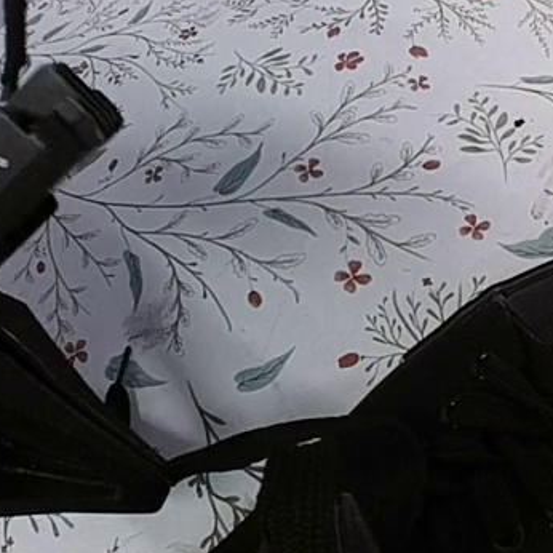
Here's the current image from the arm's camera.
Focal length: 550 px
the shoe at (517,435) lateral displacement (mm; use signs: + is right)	52
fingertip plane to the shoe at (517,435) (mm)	32
